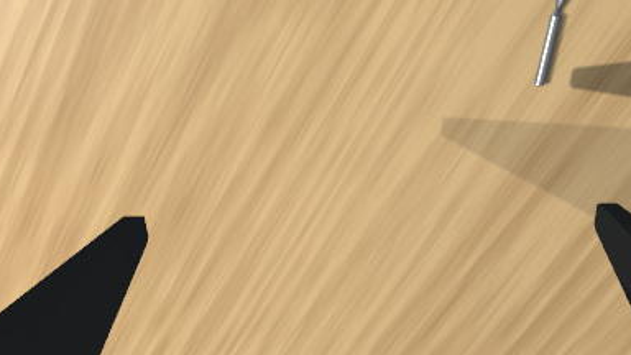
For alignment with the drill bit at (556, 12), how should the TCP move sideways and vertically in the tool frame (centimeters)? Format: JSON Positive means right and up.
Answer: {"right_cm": 6.3, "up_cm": 2.1}
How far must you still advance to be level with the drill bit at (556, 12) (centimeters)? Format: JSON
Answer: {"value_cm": 9.3}
